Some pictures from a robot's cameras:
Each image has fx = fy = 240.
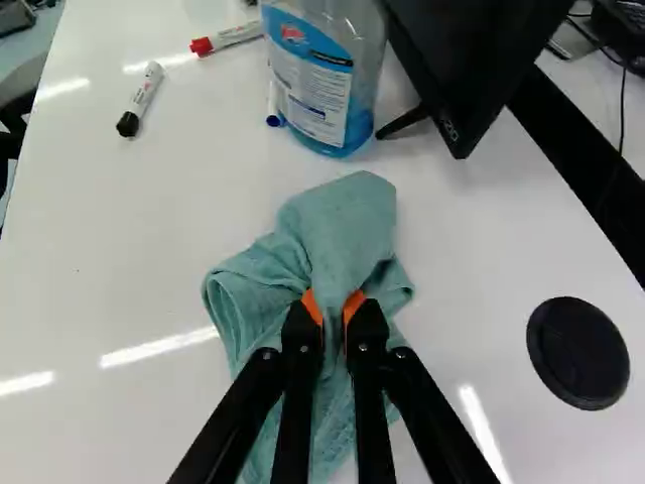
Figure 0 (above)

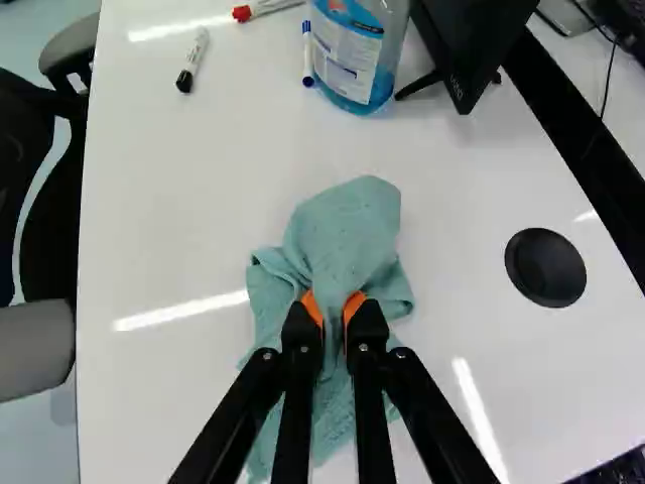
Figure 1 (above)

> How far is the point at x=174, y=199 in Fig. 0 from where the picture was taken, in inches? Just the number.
9.6
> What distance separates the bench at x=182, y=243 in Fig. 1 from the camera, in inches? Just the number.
10.2
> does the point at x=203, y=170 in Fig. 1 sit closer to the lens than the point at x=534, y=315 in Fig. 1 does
no
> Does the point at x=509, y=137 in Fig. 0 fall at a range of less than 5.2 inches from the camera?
no
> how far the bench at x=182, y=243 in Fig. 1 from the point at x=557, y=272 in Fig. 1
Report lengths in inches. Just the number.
16.0
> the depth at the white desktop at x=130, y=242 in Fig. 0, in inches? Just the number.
8.8
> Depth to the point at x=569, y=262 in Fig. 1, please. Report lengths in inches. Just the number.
10.2
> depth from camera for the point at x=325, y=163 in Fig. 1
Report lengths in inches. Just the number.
11.7
